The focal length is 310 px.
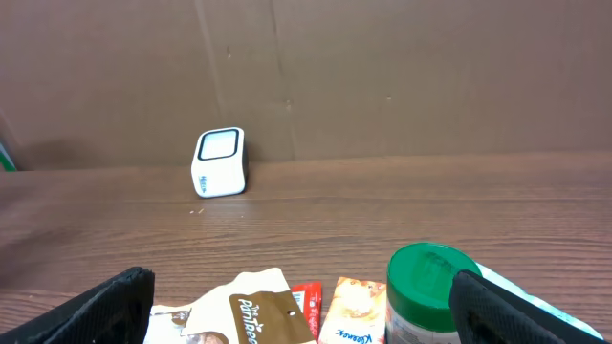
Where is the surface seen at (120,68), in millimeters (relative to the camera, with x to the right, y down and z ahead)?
(-386, -217, 651)

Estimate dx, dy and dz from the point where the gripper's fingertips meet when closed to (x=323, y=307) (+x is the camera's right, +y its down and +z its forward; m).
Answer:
(0.021, 0.101, 0.212)

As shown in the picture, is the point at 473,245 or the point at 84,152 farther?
the point at 84,152

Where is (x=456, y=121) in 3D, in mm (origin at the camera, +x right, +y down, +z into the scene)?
(274, -88, 551)

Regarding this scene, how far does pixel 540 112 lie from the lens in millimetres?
514

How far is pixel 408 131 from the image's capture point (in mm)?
577

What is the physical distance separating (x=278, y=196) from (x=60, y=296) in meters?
0.314

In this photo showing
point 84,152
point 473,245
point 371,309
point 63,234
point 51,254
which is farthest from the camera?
point 84,152

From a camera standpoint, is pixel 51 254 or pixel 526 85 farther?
pixel 526 85

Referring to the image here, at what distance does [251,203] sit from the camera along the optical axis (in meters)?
0.512

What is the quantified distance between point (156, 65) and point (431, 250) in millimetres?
624

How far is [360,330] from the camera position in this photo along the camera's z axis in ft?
0.823

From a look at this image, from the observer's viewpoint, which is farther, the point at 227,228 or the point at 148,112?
the point at 148,112

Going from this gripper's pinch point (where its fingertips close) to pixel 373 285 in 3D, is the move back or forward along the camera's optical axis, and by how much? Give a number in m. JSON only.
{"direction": "forward", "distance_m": 0.196}

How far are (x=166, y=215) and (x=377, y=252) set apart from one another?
0.347 m

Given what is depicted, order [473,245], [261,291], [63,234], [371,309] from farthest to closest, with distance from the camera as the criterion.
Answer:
[63,234]
[473,245]
[261,291]
[371,309]

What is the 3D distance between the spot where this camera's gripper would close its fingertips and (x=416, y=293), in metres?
0.144

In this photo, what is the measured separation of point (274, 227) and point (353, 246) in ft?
0.386

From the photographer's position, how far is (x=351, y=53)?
21.23 inches

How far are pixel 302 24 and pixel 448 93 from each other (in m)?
0.278

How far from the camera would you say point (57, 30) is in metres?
0.644

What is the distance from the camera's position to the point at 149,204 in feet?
1.825

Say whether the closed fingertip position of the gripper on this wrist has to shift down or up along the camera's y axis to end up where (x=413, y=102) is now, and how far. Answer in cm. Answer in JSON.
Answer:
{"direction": "up", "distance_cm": 15.7}

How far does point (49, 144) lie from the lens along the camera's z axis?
801mm

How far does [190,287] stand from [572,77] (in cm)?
63.4

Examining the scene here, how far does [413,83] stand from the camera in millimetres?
539

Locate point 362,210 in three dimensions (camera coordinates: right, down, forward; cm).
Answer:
(8.7, 5.8, 45.2)
